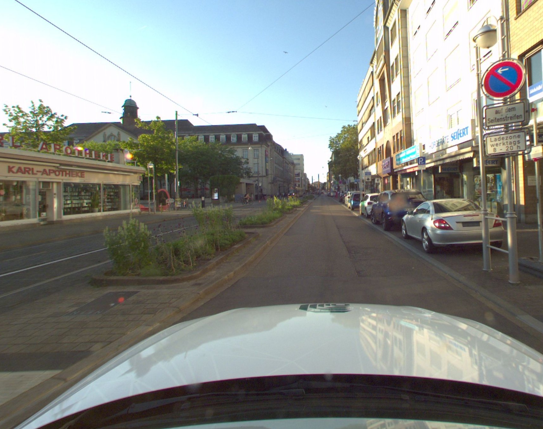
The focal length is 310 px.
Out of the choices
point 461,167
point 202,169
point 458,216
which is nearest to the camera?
point 458,216

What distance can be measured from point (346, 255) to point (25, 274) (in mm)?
6998

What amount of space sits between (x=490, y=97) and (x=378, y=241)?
564 cm

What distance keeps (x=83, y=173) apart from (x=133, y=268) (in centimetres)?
1889

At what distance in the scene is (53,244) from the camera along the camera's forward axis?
12.6 m

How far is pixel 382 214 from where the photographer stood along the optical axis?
455 inches

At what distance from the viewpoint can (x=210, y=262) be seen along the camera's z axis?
6632mm

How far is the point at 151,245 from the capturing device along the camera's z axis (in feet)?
21.1

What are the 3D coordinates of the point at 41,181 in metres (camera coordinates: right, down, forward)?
(-12.65, -1.94, 19.57)

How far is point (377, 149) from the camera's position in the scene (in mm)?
35964

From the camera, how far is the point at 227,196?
58349 mm

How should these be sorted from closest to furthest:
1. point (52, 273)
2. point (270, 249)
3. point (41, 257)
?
point (52, 273) < point (270, 249) < point (41, 257)

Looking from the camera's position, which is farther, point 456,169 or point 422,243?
point 456,169

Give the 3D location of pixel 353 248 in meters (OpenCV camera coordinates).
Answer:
(2.36, 0.95, 8.58)

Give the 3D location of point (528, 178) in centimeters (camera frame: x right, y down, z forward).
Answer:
(952, -127, 999)

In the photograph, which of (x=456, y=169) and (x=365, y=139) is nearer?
(x=456, y=169)

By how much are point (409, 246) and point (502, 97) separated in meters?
4.83

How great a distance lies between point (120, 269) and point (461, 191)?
15.7 meters

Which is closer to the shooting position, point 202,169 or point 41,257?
point 41,257

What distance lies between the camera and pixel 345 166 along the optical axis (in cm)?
6868

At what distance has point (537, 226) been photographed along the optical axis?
372 inches

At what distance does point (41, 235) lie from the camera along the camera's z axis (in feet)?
52.0

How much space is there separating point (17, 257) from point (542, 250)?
13.8 m
